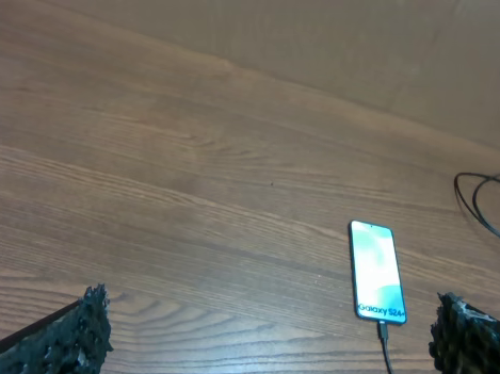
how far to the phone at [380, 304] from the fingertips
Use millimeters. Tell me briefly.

approx 432 mm

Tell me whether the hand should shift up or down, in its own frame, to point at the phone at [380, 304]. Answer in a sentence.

The gripper should go down.

